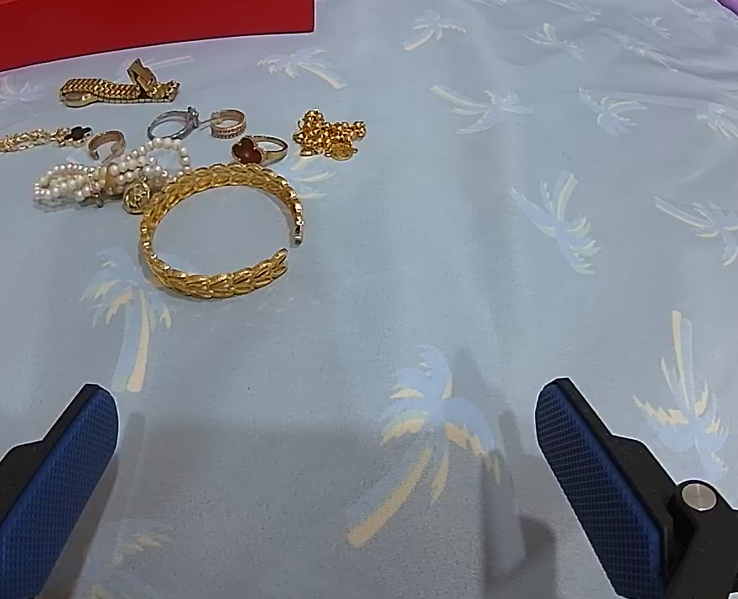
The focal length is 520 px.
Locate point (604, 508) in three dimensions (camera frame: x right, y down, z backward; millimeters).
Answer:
(43, 39, -83)

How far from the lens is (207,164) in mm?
202

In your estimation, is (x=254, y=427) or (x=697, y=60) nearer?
(x=254, y=427)

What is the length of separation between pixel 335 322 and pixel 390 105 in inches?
4.97

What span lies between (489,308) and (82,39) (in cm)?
27.9

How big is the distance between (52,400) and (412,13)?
0.305 metres

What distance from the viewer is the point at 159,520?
11.7cm

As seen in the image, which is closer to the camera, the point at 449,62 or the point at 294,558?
the point at 294,558

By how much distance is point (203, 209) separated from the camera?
0.603 feet

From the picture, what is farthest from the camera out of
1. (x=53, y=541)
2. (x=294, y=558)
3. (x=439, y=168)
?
(x=439, y=168)

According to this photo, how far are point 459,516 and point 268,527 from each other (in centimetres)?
4.8

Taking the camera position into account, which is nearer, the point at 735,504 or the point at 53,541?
the point at 53,541

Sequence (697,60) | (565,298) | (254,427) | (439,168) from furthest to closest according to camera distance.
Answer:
(697,60) > (439,168) > (565,298) > (254,427)

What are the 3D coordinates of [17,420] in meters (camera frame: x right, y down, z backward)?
(-0.104, 0.039, -0.127)

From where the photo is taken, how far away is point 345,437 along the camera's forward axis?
136mm

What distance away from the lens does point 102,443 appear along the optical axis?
0.333ft

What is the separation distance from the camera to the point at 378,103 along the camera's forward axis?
0.235 metres

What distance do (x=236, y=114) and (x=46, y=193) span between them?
3.66 inches

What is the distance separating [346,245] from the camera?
0.178m

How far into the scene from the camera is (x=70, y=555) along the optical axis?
10.6 centimetres

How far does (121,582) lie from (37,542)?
0.047 m

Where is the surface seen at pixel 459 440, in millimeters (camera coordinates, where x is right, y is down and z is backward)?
(25, 39, -137)

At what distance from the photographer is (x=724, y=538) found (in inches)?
2.36
